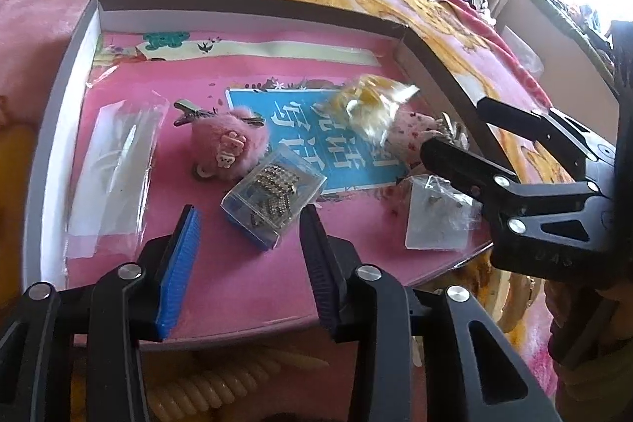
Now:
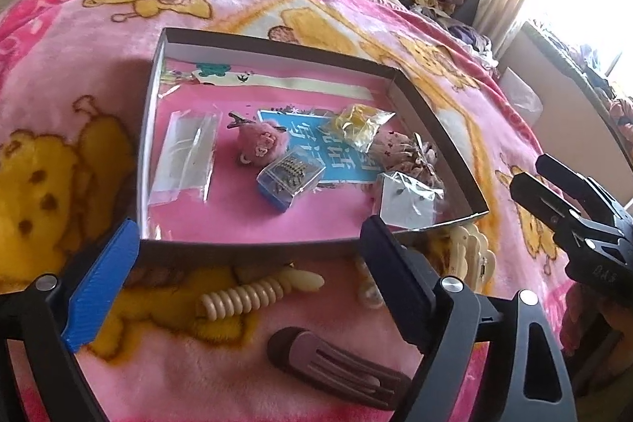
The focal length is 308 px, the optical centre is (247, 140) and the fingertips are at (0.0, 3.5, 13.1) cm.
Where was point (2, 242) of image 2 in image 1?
out of view
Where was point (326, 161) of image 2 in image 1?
[325, 160]
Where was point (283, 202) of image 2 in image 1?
[264, 240]
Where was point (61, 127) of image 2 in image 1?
out of view
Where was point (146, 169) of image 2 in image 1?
[57, 200]
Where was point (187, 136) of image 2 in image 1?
[115, 146]
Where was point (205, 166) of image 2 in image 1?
[136, 195]
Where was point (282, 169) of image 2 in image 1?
[260, 188]
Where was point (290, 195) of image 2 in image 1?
[273, 230]
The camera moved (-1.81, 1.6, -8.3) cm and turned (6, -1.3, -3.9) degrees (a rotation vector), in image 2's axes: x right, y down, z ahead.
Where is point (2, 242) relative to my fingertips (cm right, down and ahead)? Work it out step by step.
Same point in image 1: out of view, so can't triangulate
Estimated depth ≈ 13.9 cm
Right of the camera ≈ -15.3 cm
Down from the camera ≈ 6.4 cm
Offset = (right, down, depth) - fingertips = (-15.3, 6.4, 13.9) - (0.0, 3.5, 13.1) = (-15.3, 2.9, 0.8) cm
Between the fingers? no
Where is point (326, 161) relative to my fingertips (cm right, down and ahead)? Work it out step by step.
Same point in image 1: (325, 160)
Lens distortion: small
Without the rotation = (325, 160) rotated by (-6, 1.3, 3.9) degrees = (331, 199)
Shift in y = 199 - 161 = 38 px
Pixels from centre = 199 - 140 = 59 px
Depth = (focal length · move down - pixels from centre · move ahead) / shift = (308 · 1.6 - 59 · (-8.3)) / 38 = (492.8 - (-489.7)) / 38 = 982.5 / 38 = 25.9 cm
Right of the camera ≈ 6.8 cm
Down from the camera ≈ 1.8 cm
Offset = (right, down, depth) - fingertips = (6.8, 1.8, 25.9) - (0.0, 3.5, 13.1) = (6.8, -1.7, 12.8) cm
Between the fingers? no
